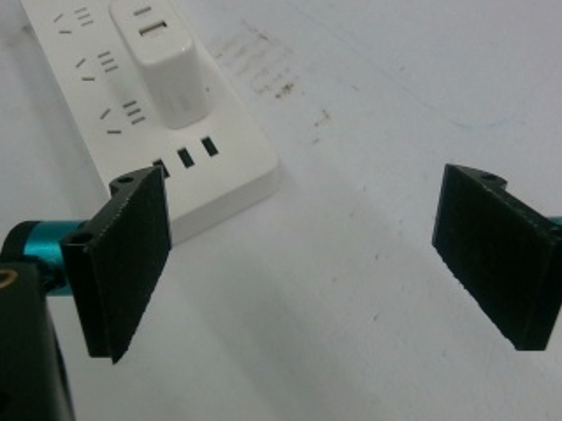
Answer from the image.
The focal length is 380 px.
Operator: Estimate the distance from the camera to the surface at 125,286. (in millimetres)
Robot: It's about 82 millimeters away.
Operator: How far into the scene is the surface at 208,27, counting from the camera? (in millimetres)
Robot: Approximately 276 millimeters.
Operator: What's the distance to the surface at 144,346 from the camera position? (in millimetres)
Robot: Looks like 188 millimeters.
Operator: Depth reading at the surface at 380,183? (in millimetres)
Robot: 230 millimeters, roughly.
